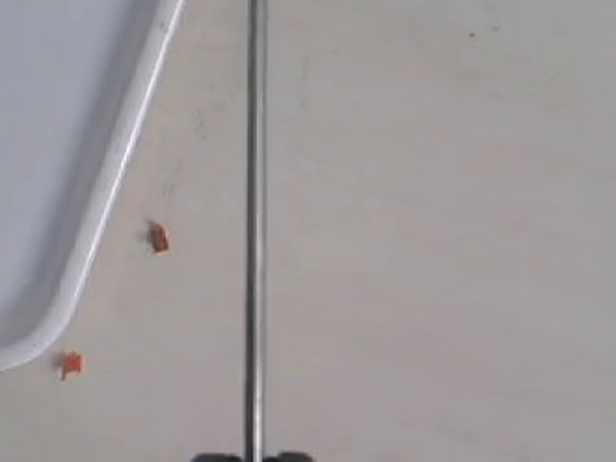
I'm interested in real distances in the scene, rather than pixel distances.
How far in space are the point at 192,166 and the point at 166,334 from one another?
0.05 meters

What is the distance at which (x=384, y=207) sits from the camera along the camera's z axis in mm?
254

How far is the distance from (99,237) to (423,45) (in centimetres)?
10.5

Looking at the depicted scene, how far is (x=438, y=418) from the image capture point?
0.25m

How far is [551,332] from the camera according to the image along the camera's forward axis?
0.24m

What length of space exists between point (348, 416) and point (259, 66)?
101mm

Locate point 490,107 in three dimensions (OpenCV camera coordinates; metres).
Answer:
(0.048, -0.033, 0.249)

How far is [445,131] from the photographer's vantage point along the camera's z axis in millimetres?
251

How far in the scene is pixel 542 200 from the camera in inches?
9.70

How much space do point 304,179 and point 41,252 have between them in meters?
0.08

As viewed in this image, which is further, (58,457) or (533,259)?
(58,457)

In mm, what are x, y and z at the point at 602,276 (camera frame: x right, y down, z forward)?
(75, 12, 243)

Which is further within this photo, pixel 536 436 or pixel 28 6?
pixel 28 6

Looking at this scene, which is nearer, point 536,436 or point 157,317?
point 536,436

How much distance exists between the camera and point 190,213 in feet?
0.87

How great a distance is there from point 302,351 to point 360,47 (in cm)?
8.6

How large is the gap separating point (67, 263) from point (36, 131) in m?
0.04

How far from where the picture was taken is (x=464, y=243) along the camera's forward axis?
0.25 m

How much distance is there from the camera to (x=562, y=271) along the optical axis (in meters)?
0.24

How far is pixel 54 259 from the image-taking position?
0.887 feet

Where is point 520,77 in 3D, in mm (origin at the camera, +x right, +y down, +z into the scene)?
(55, -40, 248)
